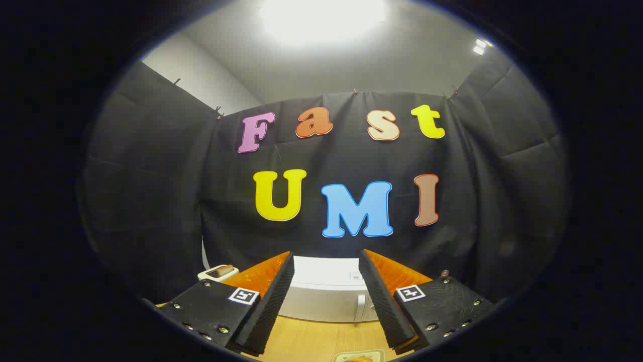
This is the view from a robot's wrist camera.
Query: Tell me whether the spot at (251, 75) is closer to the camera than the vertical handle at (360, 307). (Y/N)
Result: N.
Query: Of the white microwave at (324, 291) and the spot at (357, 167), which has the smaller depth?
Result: white microwave at (324, 291)
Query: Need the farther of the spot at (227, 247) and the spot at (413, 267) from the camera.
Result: spot at (227, 247)
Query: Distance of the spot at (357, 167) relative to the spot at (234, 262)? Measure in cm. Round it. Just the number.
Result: 94
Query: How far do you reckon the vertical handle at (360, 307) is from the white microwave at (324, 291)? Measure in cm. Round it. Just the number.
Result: 13
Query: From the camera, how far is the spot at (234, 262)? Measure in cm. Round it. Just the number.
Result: 78
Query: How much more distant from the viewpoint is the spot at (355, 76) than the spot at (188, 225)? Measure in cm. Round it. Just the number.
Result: 106
